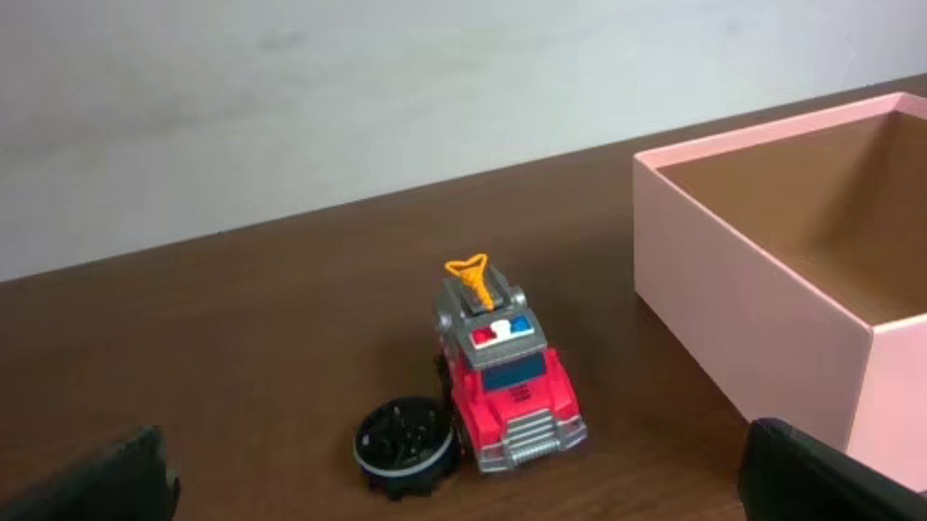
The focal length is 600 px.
i want the black round disc near (406, 444) where the red toy truck near (498, 378) is. how far left/right, up/down and forward/back in camera terms? Report lengths in metres. Roughly is fine. Positive means left and up and forward.

-0.05, 0.04, -0.02

Based on the photo, is the black round disc narrow enough to grip with fingers that open to 0.03 metres?

Nope.

